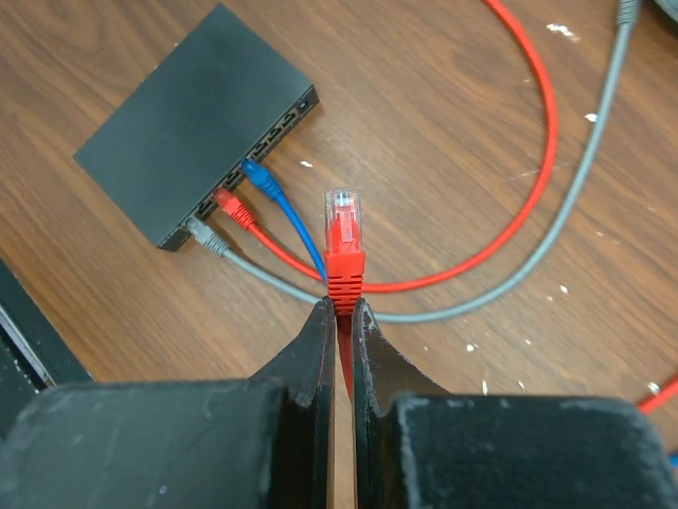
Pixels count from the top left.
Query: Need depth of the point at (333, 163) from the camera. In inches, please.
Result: I'd estimate 12.0 in.
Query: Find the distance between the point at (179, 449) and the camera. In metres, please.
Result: The point at (179, 449) sits about 0.031 m away.
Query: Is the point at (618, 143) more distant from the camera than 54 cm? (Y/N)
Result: N
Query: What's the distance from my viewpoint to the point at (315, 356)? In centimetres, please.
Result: It's roughly 9.4 cm from the lens.
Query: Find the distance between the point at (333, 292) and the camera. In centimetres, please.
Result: Its depth is about 14.1 cm.
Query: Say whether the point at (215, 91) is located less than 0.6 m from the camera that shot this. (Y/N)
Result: Y
